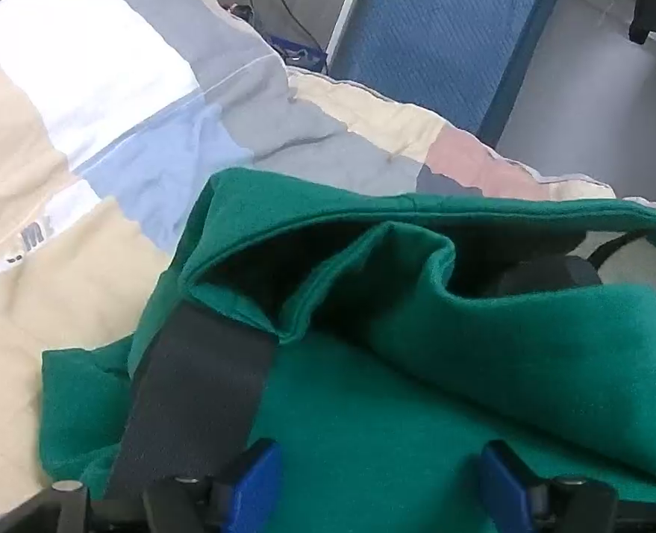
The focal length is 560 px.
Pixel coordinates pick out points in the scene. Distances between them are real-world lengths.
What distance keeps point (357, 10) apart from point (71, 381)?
1264mm

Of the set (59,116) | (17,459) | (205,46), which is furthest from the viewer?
(205,46)

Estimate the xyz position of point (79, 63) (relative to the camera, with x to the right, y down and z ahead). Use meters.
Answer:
(-0.193, -0.159, 0.381)

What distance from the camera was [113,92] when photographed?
0.401 m

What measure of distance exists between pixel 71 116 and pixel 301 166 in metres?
0.215

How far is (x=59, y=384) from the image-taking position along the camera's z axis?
0.222 metres

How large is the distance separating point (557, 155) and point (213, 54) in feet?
6.656

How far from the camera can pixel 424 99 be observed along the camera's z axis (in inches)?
51.53

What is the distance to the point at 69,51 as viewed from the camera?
37.6 cm

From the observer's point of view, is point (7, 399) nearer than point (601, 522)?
No

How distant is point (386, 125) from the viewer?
664mm

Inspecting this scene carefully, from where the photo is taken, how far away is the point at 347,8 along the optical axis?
48.73 inches

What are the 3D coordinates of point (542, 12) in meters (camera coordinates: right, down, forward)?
(0.783, -0.990, 1.860)

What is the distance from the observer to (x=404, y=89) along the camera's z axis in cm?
130.7

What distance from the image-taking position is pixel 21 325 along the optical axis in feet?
0.922

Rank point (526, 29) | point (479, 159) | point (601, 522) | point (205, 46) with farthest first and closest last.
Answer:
point (526, 29) → point (479, 159) → point (205, 46) → point (601, 522)

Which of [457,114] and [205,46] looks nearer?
[205,46]

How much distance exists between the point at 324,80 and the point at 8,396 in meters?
0.592

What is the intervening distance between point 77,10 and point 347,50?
3.247ft

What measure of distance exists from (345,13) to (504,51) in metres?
0.392

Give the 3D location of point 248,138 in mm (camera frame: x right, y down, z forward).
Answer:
(-72, -115, 489)

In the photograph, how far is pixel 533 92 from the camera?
2109mm

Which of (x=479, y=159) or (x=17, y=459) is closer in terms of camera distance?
(x=17, y=459)
